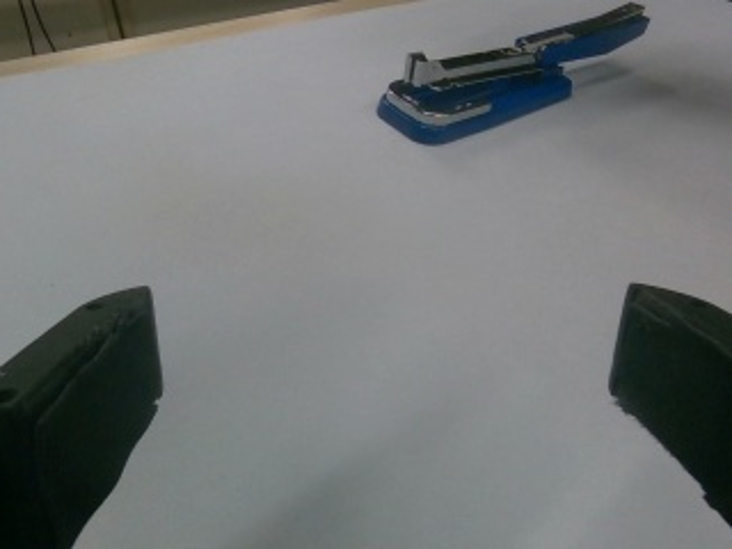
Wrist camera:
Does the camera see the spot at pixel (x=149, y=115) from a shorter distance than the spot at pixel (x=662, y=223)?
Nope
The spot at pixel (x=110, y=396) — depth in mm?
Depth: 71 millimeters.
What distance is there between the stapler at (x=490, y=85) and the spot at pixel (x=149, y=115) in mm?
About 212 millimeters.
